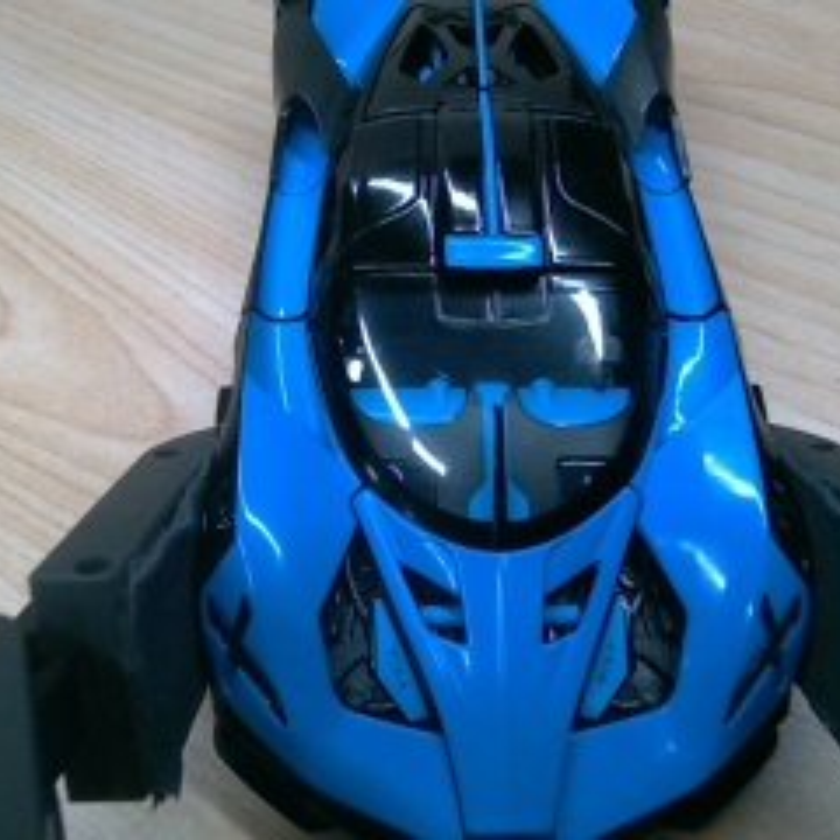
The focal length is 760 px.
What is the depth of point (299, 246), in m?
0.089
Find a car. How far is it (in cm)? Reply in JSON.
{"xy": [502, 593], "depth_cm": 6.9}
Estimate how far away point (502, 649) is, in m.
0.067
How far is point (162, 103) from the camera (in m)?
0.157
